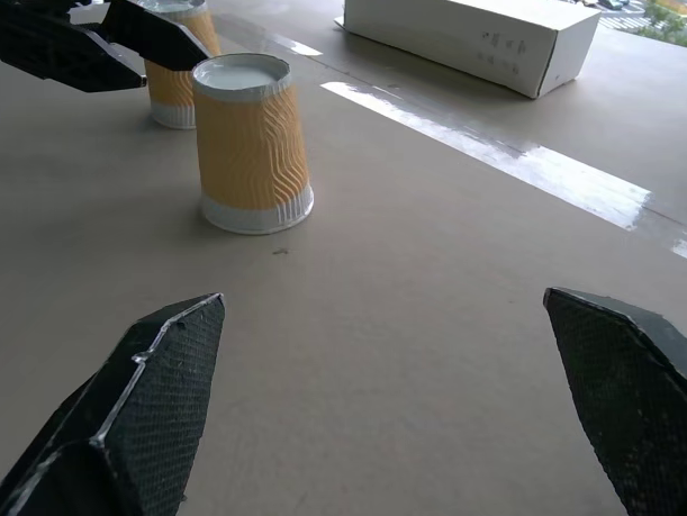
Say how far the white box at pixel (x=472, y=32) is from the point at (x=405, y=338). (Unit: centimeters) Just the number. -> 35
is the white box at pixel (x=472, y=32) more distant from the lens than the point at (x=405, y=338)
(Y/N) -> Y
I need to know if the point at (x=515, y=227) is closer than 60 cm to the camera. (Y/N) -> Y
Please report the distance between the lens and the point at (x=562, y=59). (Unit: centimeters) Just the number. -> 40
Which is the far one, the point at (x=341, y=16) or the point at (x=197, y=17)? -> point at (x=341, y=16)
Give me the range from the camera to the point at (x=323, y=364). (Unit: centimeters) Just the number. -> 20
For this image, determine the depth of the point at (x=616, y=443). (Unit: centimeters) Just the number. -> 7
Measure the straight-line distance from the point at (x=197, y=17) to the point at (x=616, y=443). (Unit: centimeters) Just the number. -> 36
